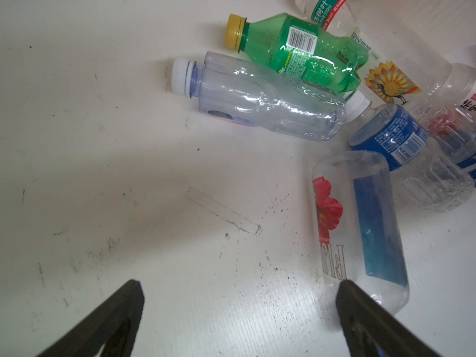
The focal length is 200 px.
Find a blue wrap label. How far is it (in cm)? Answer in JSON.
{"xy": [399, 142], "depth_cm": 20.8}
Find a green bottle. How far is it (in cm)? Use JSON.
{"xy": [286, 43], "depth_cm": 20.2}
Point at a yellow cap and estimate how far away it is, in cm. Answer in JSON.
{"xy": [236, 23], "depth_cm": 20.8}
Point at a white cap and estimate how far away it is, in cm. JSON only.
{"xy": [182, 67], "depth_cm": 18.8}
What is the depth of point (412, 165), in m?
0.214
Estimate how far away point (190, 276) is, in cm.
19.5
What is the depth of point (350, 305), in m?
0.083
